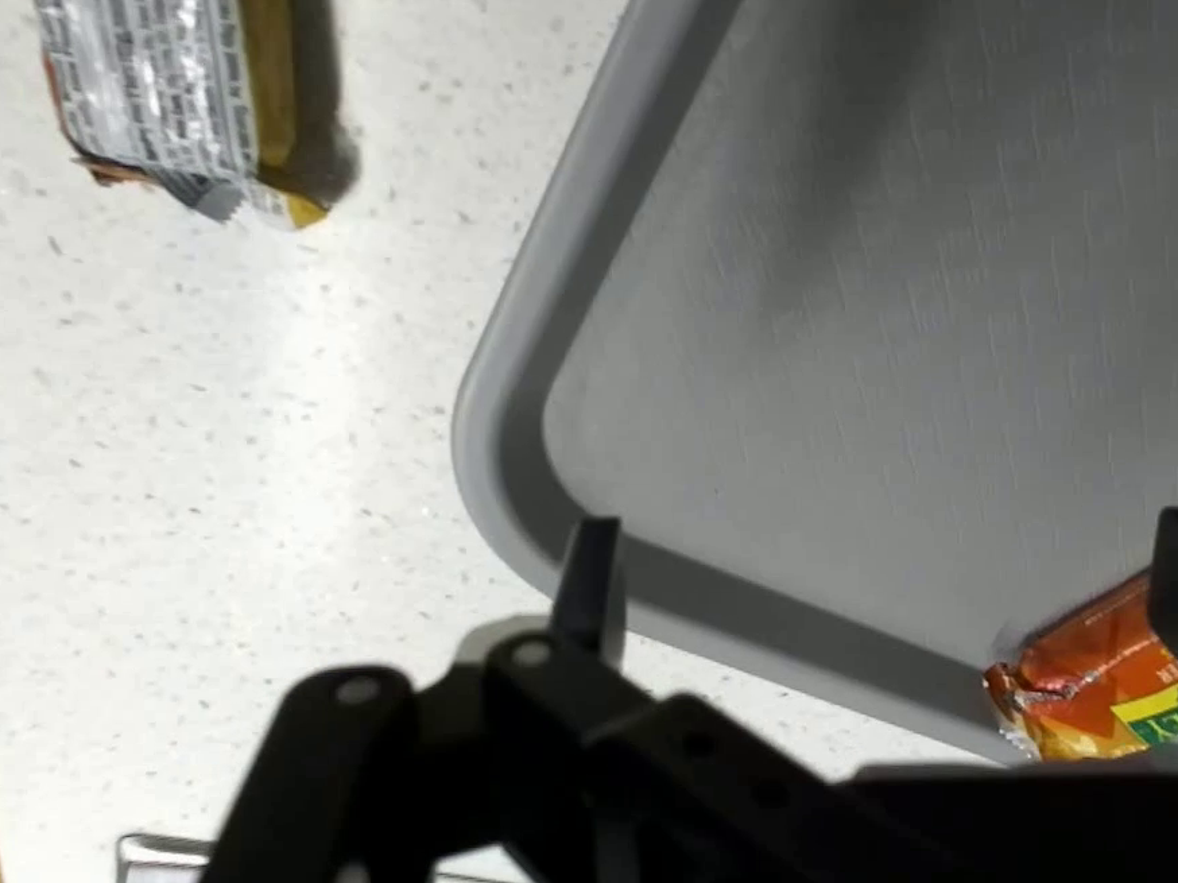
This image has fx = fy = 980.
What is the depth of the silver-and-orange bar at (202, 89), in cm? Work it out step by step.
True span ≈ 4.3 cm
Edges: (57, 113), (295, 74)
Span in the image = √((295 − 57)² + (113 − 74)²) = 241 px
Distance from the camera = focal length × true span / span in the image = 980 × 4.3 / 241 = 17.5 cm
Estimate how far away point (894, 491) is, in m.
0.264
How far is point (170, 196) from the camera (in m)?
0.220
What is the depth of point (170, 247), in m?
0.227
